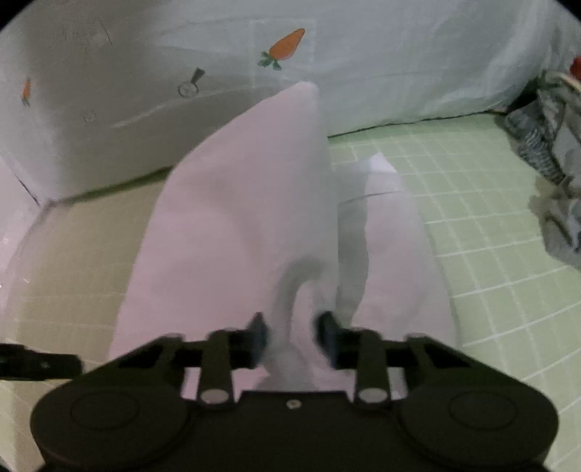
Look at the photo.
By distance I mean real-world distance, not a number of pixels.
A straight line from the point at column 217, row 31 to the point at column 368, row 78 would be 22.1 cm long.
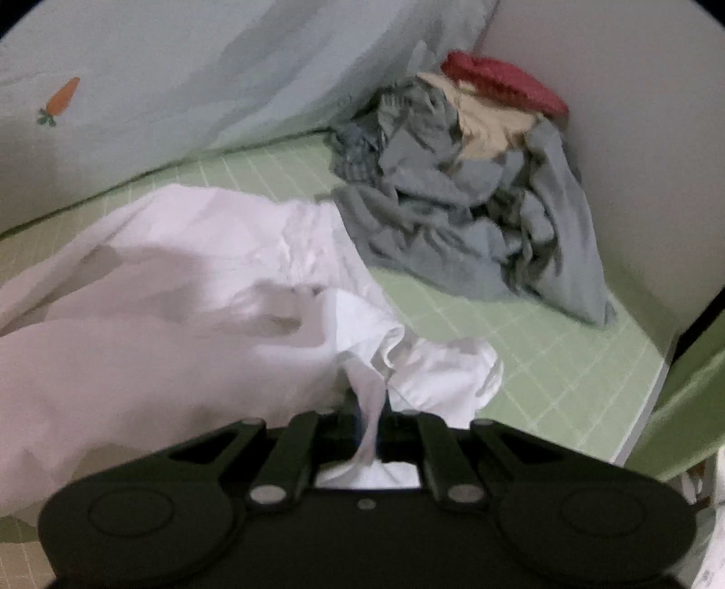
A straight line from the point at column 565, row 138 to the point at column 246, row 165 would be 55.9 cm long.
